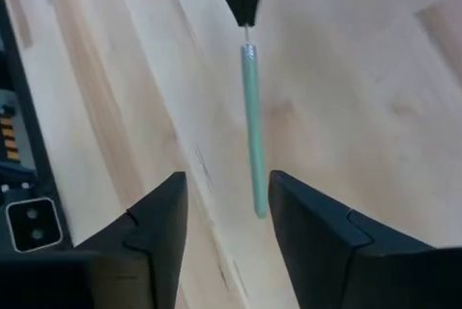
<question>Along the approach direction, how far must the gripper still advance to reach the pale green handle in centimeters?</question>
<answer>9.7</answer>
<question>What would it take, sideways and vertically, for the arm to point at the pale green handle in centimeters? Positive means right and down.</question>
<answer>1.5, -3.7</answer>
